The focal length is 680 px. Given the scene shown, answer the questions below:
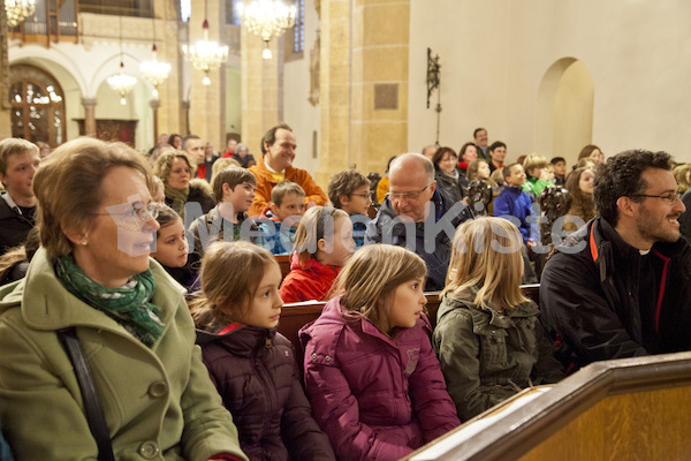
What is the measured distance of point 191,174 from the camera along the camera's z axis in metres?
5.71

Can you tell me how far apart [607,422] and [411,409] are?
946 mm

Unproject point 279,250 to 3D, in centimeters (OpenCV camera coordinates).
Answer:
(-49, 15, 501)

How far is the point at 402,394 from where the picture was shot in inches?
100

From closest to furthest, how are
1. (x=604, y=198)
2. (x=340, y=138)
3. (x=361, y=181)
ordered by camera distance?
(x=604, y=198) < (x=361, y=181) < (x=340, y=138)

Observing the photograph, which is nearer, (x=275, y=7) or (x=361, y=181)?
(x=361, y=181)

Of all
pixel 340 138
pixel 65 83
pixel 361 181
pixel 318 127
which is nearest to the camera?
pixel 361 181

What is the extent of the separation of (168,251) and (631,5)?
788 centimetres

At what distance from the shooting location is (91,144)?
69.5 inches

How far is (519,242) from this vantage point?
2.90 meters

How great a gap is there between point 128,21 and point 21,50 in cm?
386

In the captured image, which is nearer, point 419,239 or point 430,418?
point 430,418

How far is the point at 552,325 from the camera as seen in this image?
2.97m

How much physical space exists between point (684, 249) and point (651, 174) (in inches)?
14.4

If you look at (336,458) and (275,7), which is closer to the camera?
(336,458)

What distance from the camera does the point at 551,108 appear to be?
436 inches

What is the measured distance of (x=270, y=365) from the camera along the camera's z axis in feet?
7.57

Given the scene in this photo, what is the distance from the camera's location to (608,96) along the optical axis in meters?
9.42

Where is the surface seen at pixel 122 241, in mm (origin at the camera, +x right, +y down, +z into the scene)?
(-575, 28, 1745)

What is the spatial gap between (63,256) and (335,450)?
3.87 feet

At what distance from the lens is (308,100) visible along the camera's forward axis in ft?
56.6

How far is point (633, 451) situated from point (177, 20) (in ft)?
85.2

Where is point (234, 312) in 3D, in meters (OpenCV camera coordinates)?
(-0.38, 0.28, 2.33)
